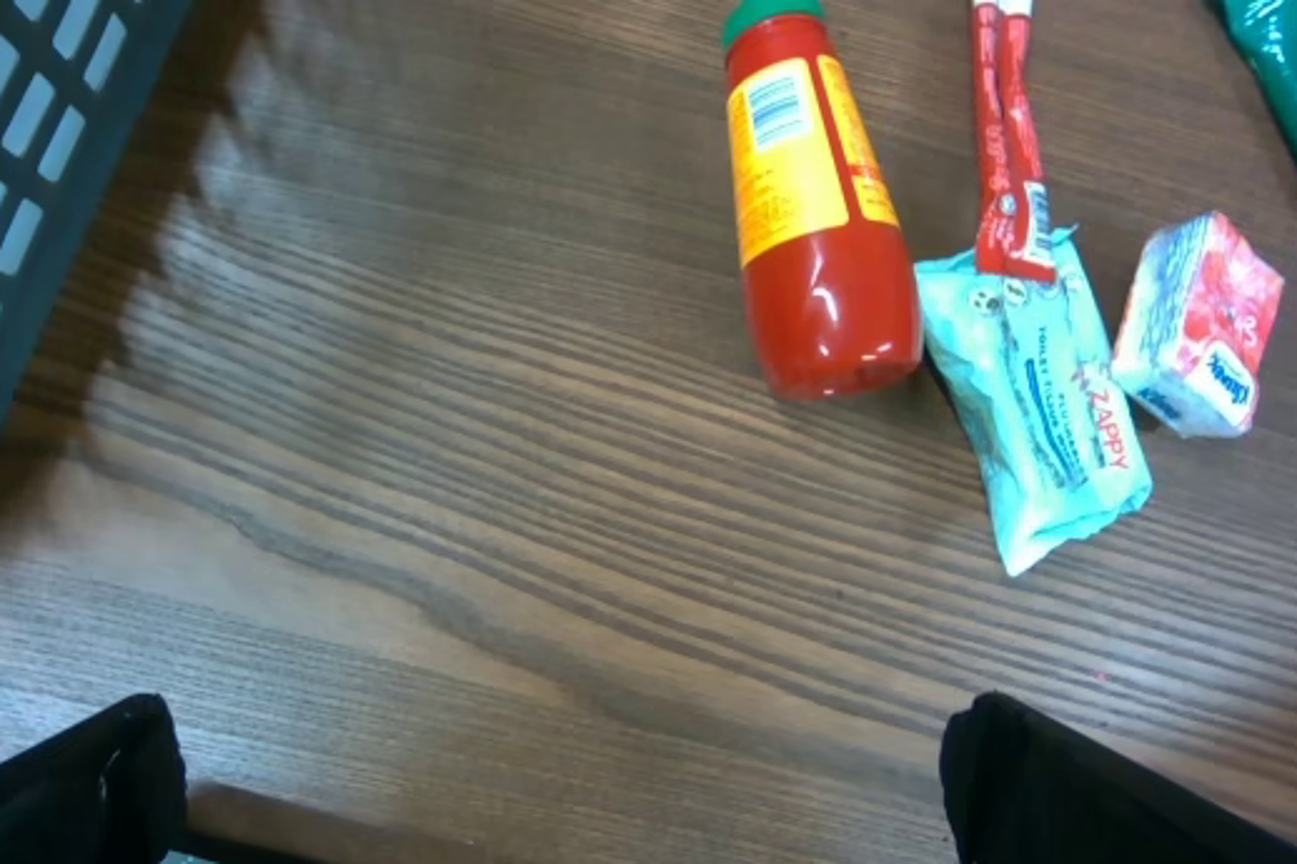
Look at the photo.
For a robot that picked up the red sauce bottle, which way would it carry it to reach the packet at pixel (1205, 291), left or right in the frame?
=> Right.
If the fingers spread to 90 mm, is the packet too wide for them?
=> No.
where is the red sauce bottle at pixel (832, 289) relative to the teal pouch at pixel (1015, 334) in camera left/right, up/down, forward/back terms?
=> Left: 80 mm, up: 11 mm, back: 28 mm.
